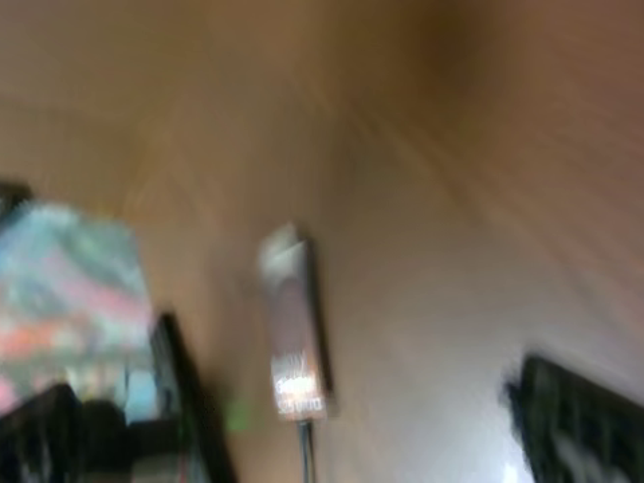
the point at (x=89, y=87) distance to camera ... 28.9 inches
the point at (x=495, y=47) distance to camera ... 11.7 inches
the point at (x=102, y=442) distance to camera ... 17.3 inches
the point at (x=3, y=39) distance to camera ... 24.8 inches
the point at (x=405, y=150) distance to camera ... 13.6 inches
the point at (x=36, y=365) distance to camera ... 42.3 inches
